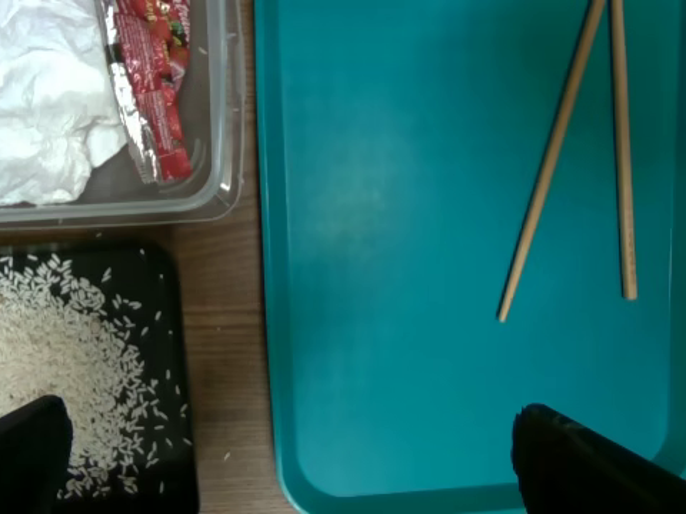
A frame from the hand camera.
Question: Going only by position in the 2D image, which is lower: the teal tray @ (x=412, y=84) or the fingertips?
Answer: the fingertips

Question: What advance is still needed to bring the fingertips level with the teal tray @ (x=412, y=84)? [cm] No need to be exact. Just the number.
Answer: 25

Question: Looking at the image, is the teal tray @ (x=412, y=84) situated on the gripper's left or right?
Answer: right

